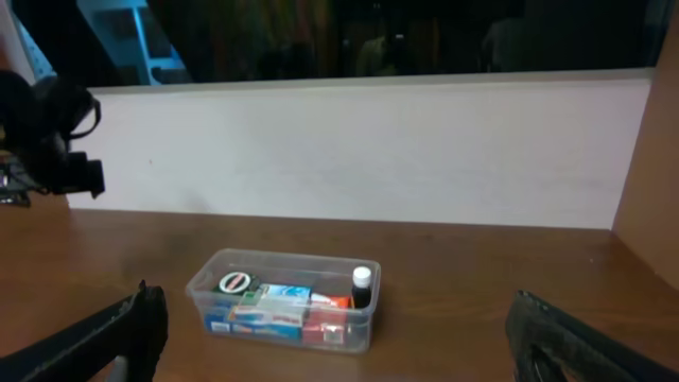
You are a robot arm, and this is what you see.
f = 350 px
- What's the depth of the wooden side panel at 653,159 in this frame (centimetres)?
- Approx. 70.7 cm.
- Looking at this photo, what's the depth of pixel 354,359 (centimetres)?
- Approx. 55.0 cm.
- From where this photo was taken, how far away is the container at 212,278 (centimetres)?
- Approx. 65.5 cm.
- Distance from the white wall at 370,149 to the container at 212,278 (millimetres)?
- Approx. 475 mm.
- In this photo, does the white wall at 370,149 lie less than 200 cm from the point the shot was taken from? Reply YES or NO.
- YES.
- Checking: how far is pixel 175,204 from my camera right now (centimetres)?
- Approx. 105.8 cm.
